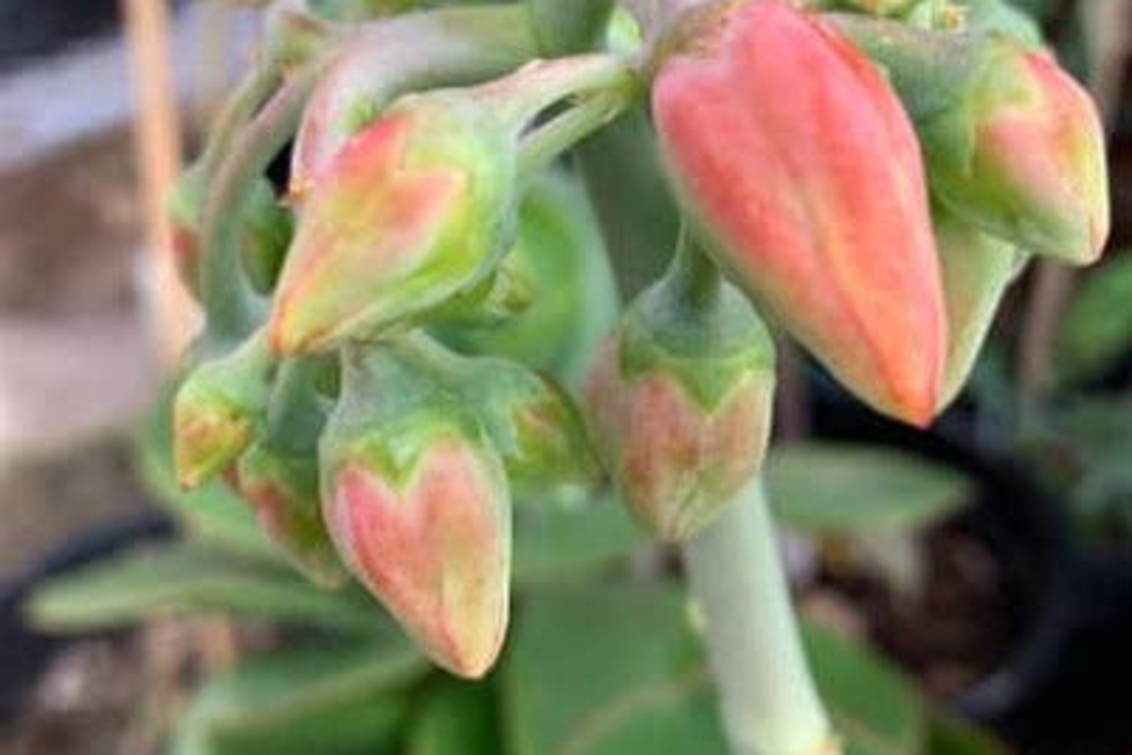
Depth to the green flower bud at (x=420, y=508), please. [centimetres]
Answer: roughly 25.4 cm
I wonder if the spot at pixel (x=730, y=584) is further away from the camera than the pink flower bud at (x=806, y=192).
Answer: yep
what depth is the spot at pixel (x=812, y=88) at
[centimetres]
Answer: roughly 23.3 cm
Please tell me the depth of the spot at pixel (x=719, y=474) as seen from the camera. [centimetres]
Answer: roughly 25.9 cm
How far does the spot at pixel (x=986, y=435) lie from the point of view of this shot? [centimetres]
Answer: roughly 57.1 cm
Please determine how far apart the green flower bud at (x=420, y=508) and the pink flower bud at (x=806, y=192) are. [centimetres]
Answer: roughly 4.1 cm
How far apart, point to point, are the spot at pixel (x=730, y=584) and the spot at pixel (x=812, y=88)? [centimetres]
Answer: roughly 7.6 cm
